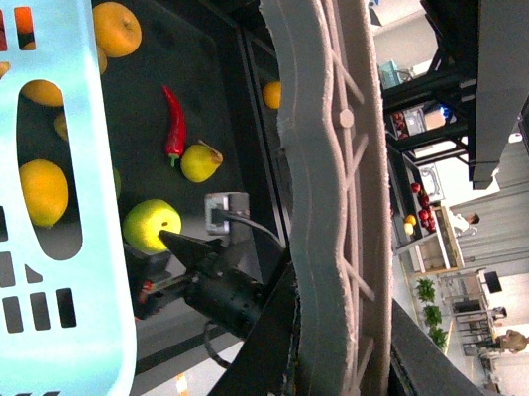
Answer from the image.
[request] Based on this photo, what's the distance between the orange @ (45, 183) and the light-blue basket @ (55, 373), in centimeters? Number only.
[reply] 28.4
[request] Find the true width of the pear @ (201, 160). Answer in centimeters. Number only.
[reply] 6.3
